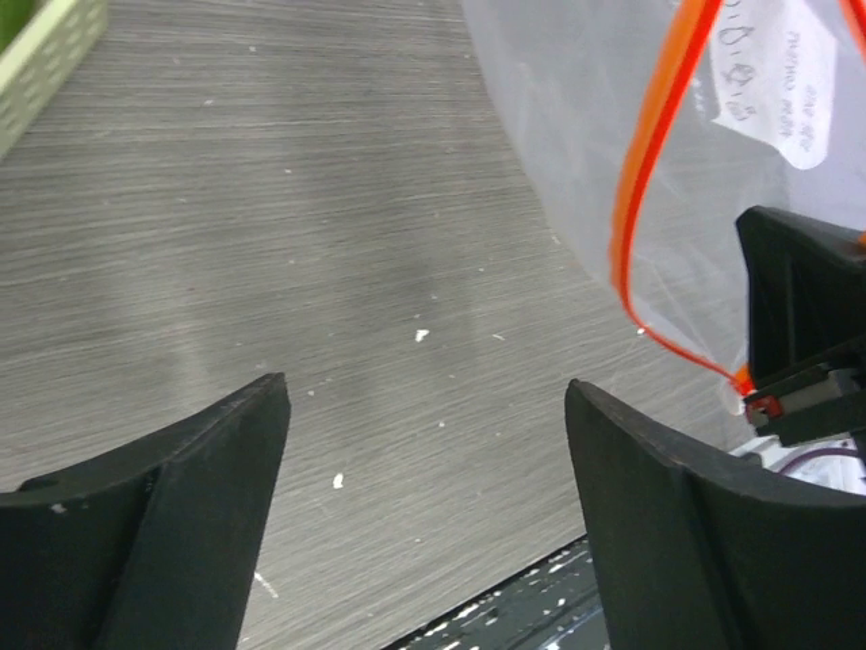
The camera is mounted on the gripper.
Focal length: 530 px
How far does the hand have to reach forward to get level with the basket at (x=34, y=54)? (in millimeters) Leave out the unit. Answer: 114
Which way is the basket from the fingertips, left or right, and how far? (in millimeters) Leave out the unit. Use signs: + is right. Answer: -143
